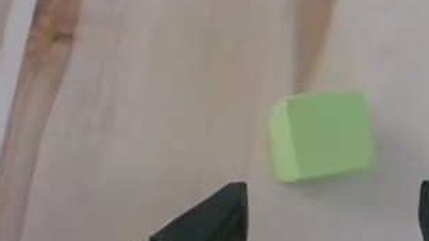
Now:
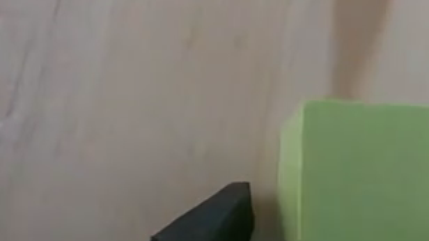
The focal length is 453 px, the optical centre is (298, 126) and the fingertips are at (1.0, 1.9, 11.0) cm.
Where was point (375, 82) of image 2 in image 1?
[324, 75]
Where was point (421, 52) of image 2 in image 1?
[352, 53]
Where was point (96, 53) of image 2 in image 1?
[146, 63]
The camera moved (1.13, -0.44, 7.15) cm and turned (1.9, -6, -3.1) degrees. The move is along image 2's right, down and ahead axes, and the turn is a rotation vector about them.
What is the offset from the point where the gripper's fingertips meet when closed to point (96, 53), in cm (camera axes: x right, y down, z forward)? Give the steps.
Same point in image 1: (146, 63)
Lens distortion: small
Without the rotation = (146, 63) rotated by (-1.9, 6, 3.1) degrees = (201, 73)
Parallax in x = 201 - 96 = 105 px
Pixels from centre = 201 - 298 = -97 px
Depth = (focal length × move right - pixels from centre × move ahead) / parallax = (453 × 1.13 - (-97) × 7.15) / 105 = (511.89 - (-693.55)) / 105 = 1205.44 / 105 = 11.5 cm
Right of the camera = (x - centre x) × depth / focal length = (96 - 298) × 11.5 / 453 = -5.1 cm
Down from the camera = (y - centre y) × depth / focal length = (53 - 126) × 11.5 / 453 = -1.9 cm
Offset = (right, down, depth) - fingertips = (-5.1, -1.9, 11.5) - (1.0, 1.9, 11.0) = (-6.1, -3.8, 0.5) cm
Between the fingers? no
